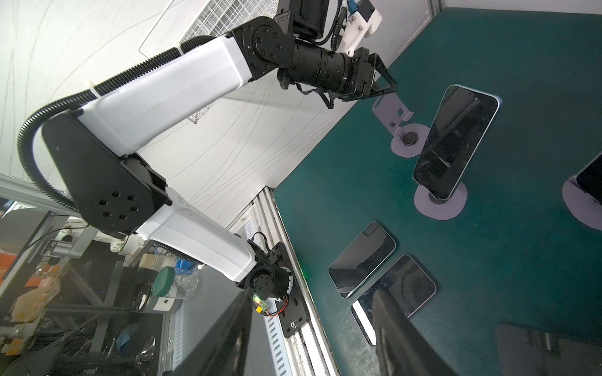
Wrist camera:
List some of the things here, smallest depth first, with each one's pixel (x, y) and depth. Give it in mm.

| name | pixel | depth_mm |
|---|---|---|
| black smartphone | [464, 115] | 279 |
| black smartphone | [408, 283] | 361 |
| purple phone stand | [426, 204] | 401 |
| black smartphone | [370, 248] | 426 |
| purple phone stand | [408, 140] | 480 |
| clear plastic bottle | [167, 283] | 643 |

